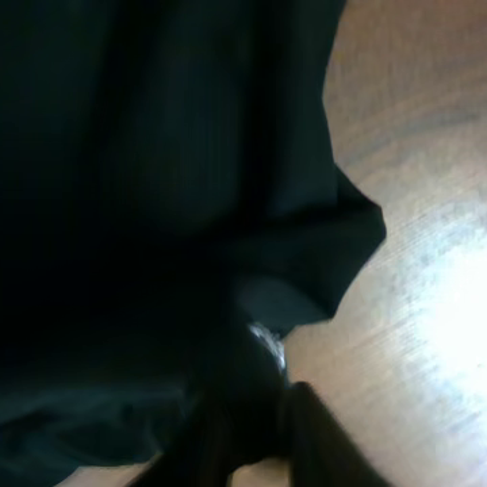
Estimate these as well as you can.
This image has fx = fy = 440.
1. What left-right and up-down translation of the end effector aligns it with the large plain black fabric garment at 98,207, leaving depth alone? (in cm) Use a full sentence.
The planar move that aligns the end effector with the large plain black fabric garment at 98,207 is 7.1cm left and 0.6cm up.
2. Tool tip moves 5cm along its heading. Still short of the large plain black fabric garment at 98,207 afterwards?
Yep.
